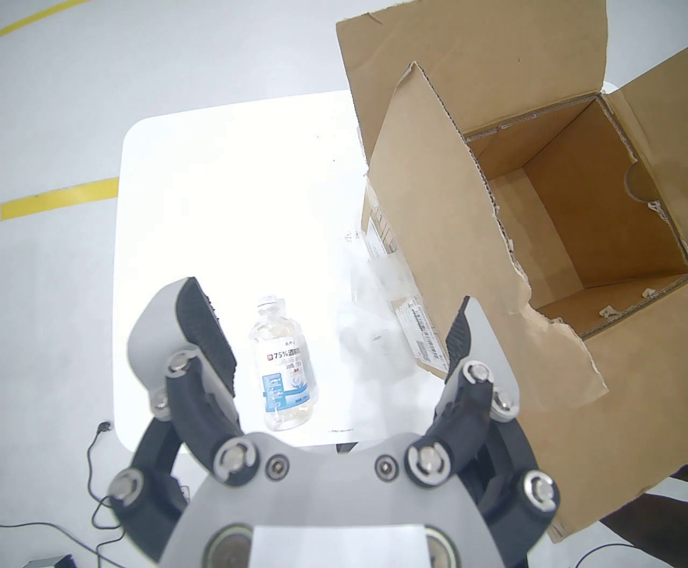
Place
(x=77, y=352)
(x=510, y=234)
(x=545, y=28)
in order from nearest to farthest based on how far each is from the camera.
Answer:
(x=545, y=28) → (x=510, y=234) → (x=77, y=352)

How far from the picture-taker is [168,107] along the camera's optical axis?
1205 mm

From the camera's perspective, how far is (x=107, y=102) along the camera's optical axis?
1221mm

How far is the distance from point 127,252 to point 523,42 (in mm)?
617

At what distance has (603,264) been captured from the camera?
0.35m

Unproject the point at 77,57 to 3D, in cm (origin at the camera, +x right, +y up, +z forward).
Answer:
(-149.6, 134.0, 128.6)

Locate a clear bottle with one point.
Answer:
(282, 370)

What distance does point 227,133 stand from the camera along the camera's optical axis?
46.1 centimetres

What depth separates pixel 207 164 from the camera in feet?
1.49

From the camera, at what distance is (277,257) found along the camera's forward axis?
424mm

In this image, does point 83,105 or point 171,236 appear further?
point 83,105

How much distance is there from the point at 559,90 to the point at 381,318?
0.35 metres

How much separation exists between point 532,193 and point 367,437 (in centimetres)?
48.4

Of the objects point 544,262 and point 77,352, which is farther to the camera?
point 77,352

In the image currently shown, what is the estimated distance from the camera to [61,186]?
1.14m

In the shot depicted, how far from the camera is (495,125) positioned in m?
0.27

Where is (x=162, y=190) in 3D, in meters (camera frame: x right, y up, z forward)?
(-0.311, 0.177, 0.449)

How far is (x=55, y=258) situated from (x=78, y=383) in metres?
0.58
